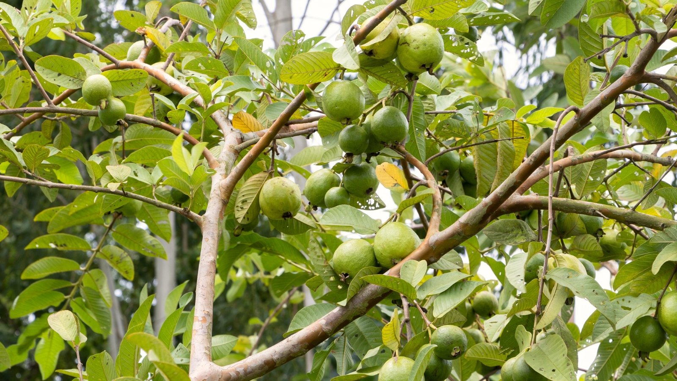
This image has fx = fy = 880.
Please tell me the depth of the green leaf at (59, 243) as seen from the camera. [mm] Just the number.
1355
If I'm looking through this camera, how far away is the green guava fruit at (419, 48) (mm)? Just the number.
934
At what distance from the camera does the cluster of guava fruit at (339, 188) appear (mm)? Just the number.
1108
